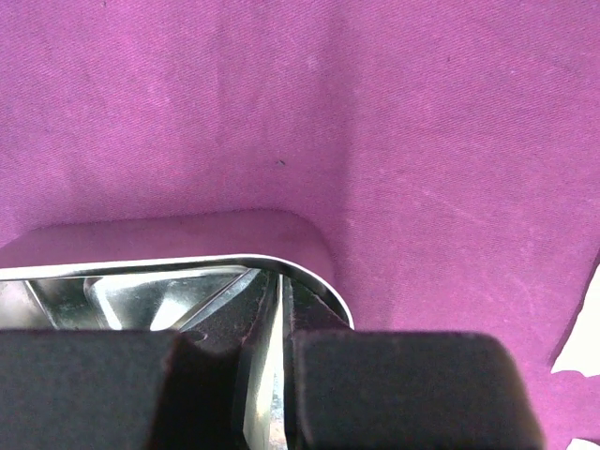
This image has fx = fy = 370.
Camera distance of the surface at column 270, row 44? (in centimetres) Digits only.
11
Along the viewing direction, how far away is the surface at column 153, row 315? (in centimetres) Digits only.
18
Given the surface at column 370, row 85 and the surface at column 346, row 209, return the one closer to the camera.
surface at column 370, row 85
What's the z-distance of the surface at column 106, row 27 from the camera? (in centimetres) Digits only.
12
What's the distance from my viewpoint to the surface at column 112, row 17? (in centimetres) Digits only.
11
